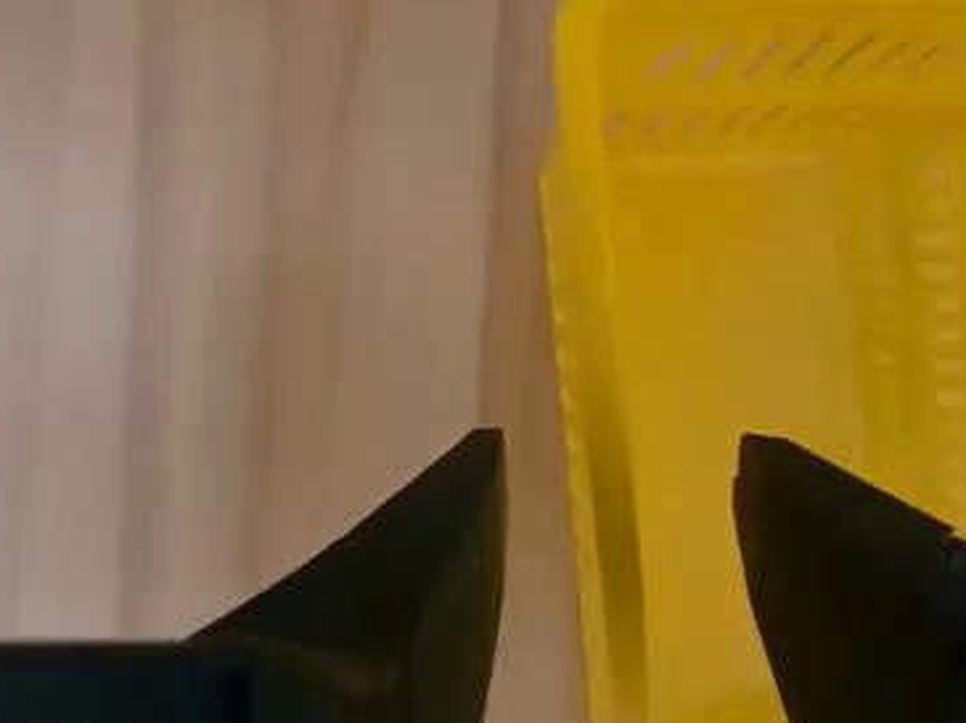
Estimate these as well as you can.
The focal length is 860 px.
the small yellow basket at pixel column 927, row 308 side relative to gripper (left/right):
right
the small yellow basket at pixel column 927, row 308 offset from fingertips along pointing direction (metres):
0.059
